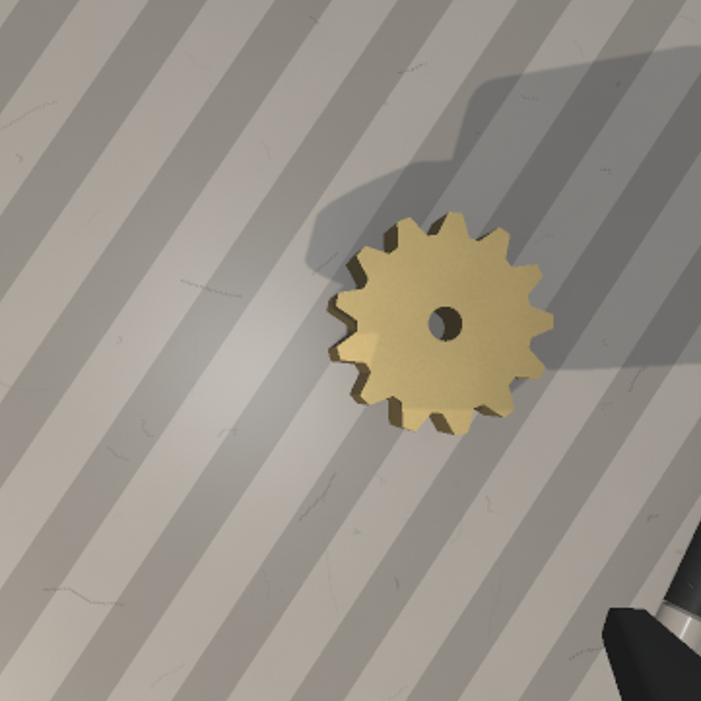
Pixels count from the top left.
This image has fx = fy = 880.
**Question:** From where this photo was taken, how far away is pixel column 674, row 202 (m)? No need to be exact.
**Answer:** 0.23 meters

**Question:** How far away from the viewer does the gear at pixel column 468, row 317 sit (m)? No need to be exact.
**Answer:** 0.21 meters

**Question:** From the camera, how far is pixel column 550, row 639 (m)? No need to be exact.
**Answer:** 0.22 meters

**Question:** Estimate how far from the lens pixel column 503, row 682 is. [m] No need to be exact.
**Answer:** 0.22 meters

**Question:** How much distance separates the camera from pixel column 393, row 2 (m)? No need to be exact.
**Answer:** 0.22 meters

**Question:** Tell me the distance from the viewpoint to pixel column 33, row 232. [m] No need to be exact.
**Answer:** 0.21 meters

**Question:** Report the depth value at pixel column 352, row 457. [m] No need to be exact.
**Answer:** 0.22 meters

